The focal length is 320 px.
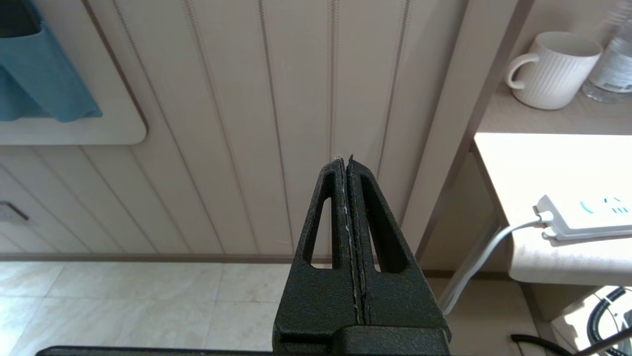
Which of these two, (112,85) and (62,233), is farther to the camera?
(62,233)

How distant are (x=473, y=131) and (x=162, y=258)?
120.5cm

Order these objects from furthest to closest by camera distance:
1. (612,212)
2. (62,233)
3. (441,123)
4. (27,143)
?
(62,233), (27,143), (441,123), (612,212)

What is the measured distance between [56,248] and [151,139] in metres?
0.902

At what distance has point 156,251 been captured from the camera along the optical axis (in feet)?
4.042

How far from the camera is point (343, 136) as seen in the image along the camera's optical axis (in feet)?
2.356

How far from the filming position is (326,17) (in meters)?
0.525

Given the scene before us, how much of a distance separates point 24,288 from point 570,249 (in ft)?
5.699

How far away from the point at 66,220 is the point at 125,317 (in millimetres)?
399

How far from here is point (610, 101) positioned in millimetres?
569

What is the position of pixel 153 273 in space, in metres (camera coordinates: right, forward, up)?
(-0.643, 1.258, -0.356)

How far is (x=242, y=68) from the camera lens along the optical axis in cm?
60.8

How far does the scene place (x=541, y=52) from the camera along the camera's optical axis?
1.698ft

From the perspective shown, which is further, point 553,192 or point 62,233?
point 62,233

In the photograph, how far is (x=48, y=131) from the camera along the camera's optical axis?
0.751 meters

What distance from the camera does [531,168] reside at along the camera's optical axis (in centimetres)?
46.1

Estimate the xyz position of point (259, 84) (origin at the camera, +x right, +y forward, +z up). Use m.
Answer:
(-0.112, 0.630, 0.193)
